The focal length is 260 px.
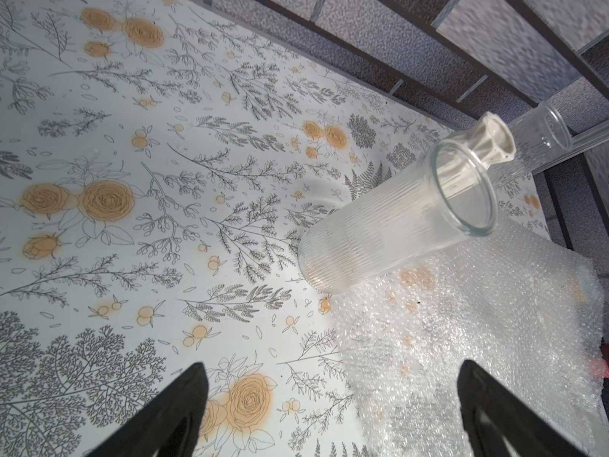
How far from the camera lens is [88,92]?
0.909 feet

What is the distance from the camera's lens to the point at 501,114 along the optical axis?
556mm

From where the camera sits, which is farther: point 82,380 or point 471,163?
point 82,380

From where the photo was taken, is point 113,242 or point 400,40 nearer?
point 113,242

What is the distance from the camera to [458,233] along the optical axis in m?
0.165

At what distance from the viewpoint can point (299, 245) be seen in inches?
12.52

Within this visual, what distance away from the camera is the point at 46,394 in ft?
0.675

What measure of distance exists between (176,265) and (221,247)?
4.4 centimetres

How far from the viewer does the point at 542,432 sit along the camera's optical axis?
5.8 centimetres

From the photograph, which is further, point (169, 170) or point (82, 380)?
point (169, 170)

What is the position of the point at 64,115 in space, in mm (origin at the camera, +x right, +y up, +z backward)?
(-223, 98, -262)

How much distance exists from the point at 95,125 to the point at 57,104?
3.2cm

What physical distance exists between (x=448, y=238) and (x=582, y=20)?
52.6 cm

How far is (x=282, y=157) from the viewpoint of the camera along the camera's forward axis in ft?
1.143

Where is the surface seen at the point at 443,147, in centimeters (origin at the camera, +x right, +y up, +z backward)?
(9.6, 5.2, -16.9)

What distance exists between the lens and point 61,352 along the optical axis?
215 millimetres

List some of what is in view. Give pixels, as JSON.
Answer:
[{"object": "ribbed clear glass vase", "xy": [391, 230]}]

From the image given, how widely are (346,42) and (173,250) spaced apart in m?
0.405
